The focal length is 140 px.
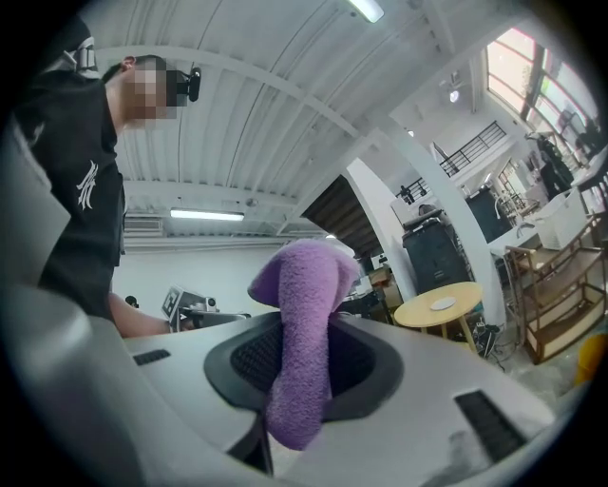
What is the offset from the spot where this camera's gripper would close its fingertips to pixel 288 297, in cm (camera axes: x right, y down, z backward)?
(-0.3, -1.7, 1.5)

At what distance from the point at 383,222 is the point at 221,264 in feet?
10.73

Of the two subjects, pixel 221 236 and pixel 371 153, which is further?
pixel 371 153

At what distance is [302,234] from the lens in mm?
3918

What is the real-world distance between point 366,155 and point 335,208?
3.54 metres

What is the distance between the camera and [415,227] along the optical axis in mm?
1644

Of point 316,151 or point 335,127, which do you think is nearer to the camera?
point 335,127

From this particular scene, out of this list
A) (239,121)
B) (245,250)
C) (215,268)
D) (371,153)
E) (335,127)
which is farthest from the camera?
(371,153)

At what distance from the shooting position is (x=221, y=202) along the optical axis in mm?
2291

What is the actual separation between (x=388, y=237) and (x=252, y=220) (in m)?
2.52

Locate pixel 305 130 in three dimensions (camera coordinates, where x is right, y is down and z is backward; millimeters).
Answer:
(27, -1429, -1589)

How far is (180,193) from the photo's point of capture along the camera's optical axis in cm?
163.8

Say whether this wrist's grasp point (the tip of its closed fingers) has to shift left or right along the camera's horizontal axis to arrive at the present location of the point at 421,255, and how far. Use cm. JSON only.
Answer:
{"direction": "right", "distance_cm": 137.5}

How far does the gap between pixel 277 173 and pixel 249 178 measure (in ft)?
1.47

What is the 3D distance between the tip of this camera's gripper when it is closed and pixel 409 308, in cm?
105.2

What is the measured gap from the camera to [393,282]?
1857mm

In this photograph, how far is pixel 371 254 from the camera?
8.082ft

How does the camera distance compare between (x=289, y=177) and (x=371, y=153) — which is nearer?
(x=289, y=177)

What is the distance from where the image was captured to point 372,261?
2419mm

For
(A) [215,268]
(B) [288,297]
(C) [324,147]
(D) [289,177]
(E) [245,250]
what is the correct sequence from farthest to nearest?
1. (E) [245,250]
2. (A) [215,268]
3. (D) [289,177]
4. (C) [324,147]
5. (B) [288,297]

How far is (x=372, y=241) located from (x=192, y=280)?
415.8 cm

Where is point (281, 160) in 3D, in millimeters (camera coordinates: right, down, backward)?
(-315, -1192, -1931)

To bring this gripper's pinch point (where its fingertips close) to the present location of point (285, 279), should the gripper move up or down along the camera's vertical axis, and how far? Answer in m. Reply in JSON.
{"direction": "up", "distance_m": 0.028}

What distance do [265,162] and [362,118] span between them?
1482mm

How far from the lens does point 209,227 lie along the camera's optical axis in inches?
111.71

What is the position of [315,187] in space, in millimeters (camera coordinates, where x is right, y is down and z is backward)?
(210, -909, -2332)

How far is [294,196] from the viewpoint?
2.75 meters
